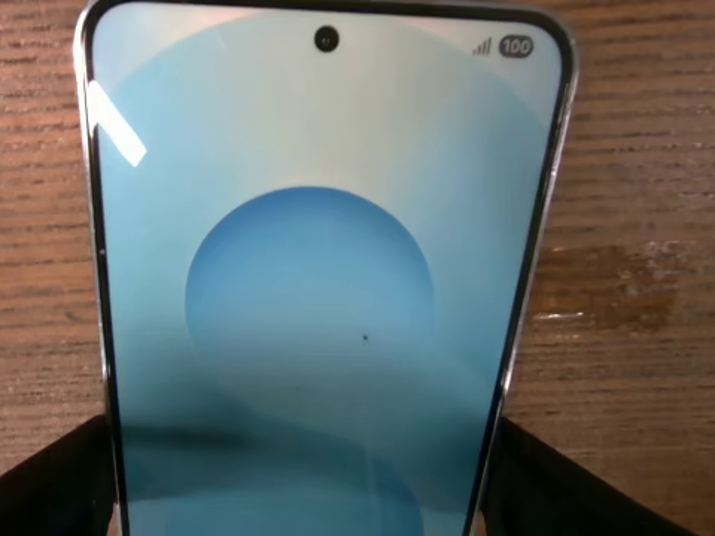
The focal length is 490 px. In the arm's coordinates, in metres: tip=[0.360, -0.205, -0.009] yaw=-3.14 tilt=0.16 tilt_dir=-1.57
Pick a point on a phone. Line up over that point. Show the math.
Phone: pixel (322, 136)
Spot straight below the gripper: (296, 440)
Gap right in the image ≈ 0.004 m
Gap up in the image ≈ 0.058 m
Image right, in the arm's axes = (cos(yaw), sin(yaw)) = (cos(-3.14), sin(-3.14)) = (-1.000, -0.002)
Image up, in the arm's axes = (-sin(yaw), cos(yaw)) = (0.002, -1.000)
Move = gap right × image right + gap up × image up = 0.004 × (-1.000, -0.002) + 0.058 × (0.002, -1.000) = (-0.004, -0.058) m
Goal = tip + move = (0.360, -0.205) + (-0.004, -0.058) = (0.356, -0.263) m
Distance to move = √((-0.004)² + (-0.058)²) = 0.058 m
Lined up before moving (within 0.02 m)? 0.058 ≥ 0.02, so no
